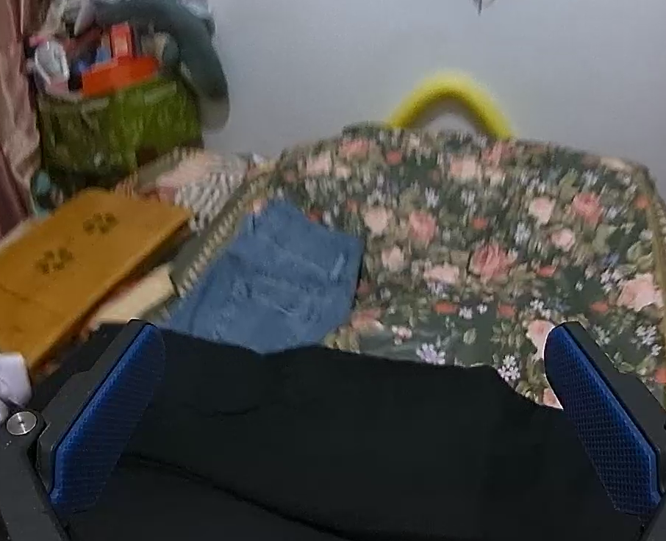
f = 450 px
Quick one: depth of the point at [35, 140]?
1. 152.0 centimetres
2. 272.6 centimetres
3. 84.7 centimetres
1. 152.0 centimetres

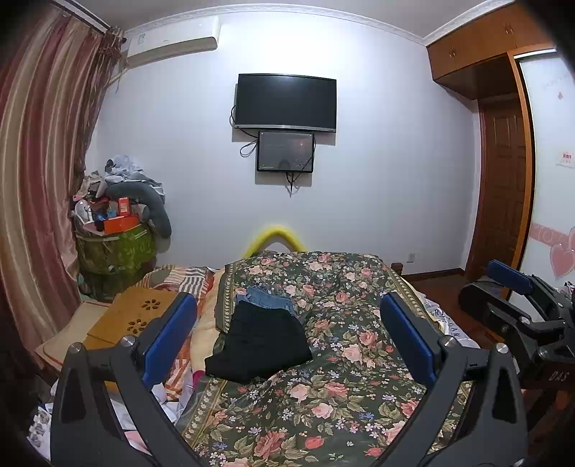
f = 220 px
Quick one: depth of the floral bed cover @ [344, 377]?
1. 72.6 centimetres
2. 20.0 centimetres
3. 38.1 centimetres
3. 38.1 centimetres

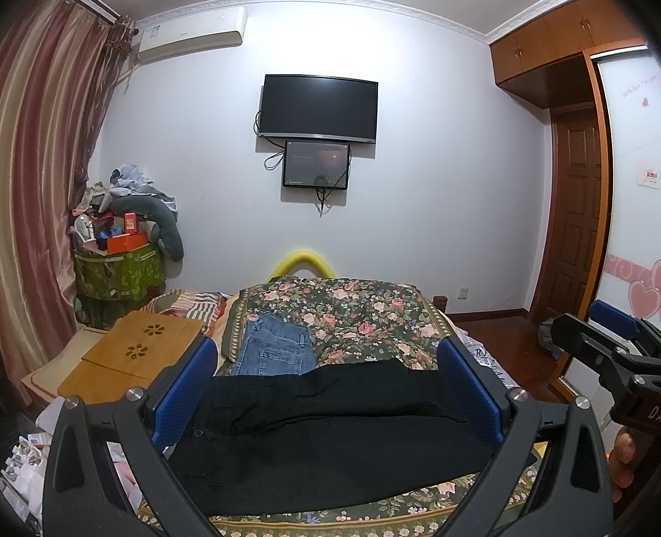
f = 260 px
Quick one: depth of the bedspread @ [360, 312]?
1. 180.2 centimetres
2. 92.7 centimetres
2. 92.7 centimetres

